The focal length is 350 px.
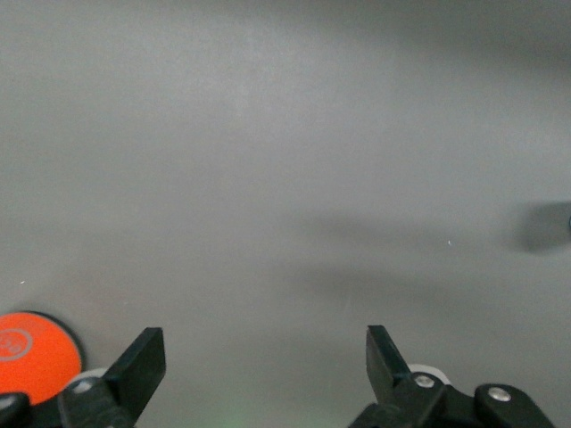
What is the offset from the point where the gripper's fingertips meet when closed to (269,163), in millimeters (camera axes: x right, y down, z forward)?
(-18, -145, 363)

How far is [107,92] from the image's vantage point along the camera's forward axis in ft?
1.70

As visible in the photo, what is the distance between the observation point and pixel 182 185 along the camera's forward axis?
54.4 cm

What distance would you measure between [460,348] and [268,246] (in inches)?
14.49

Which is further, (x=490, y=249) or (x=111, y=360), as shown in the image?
(x=111, y=360)

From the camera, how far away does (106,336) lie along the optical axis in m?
0.62

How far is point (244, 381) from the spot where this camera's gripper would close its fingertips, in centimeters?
51.8

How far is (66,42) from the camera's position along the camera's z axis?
0.50 m

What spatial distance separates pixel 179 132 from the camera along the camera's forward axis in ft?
1.72

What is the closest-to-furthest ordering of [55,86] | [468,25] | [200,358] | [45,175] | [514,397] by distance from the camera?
1. [514,397]
2. [468,25]
3. [55,86]
4. [45,175]
5. [200,358]

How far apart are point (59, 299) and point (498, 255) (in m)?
0.74

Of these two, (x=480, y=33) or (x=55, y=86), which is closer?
(x=480, y=33)

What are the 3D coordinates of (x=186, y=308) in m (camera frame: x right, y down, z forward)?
(-0.175, 0.157, 0.595)

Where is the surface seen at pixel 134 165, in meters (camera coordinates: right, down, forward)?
(-0.242, -0.083, 0.541)

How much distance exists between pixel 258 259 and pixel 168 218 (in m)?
0.16

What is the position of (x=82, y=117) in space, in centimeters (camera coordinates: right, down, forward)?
(-31.7, -15.5, 52.9)

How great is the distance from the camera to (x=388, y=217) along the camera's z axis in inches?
21.10

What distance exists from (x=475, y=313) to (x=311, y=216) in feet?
1.03

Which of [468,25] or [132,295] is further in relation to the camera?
[132,295]

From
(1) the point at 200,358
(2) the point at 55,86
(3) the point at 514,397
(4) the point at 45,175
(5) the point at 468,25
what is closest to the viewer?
(3) the point at 514,397

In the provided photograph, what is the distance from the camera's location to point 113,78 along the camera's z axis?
1.679 feet

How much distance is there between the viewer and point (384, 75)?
0.49 meters

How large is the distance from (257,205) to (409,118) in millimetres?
260

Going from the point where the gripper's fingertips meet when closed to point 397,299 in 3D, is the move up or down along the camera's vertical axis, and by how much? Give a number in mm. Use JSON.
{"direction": "down", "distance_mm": 71}

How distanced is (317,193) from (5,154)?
50.2cm

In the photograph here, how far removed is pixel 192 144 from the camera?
1.732 ft

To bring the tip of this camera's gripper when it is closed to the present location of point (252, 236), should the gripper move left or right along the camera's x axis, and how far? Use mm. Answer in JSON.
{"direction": "left", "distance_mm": 48}
